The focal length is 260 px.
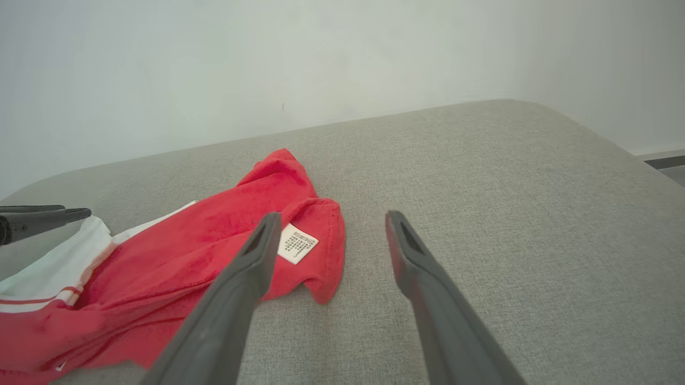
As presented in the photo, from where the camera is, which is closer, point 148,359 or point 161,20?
point 148,359

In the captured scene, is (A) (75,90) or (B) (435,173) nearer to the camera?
(B) (435,173)

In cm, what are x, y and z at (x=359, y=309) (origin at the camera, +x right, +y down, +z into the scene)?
(1.2, 7.3, 19.4)

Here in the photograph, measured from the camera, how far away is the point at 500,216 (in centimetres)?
23.4

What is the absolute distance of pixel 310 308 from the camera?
0.199 metres

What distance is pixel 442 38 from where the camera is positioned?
20.64 inches

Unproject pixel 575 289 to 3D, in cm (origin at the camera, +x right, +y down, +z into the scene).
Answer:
(16.4, 5.5, 18.0)

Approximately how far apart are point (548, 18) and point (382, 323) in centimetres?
67.7

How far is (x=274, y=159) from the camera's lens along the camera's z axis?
0.276m

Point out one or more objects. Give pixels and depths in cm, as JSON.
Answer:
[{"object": "label", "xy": [295, 244], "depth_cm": 20.5}]

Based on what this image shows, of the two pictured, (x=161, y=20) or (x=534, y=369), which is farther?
(x=161, y=20)

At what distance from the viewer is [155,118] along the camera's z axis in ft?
2.045

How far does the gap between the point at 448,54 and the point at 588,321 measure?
1.817 ft

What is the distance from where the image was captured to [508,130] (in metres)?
0.351

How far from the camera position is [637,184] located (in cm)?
24.7

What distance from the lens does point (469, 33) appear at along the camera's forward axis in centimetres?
51.8

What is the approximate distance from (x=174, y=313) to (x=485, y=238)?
0.805 ft

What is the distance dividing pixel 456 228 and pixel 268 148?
0.299 metres
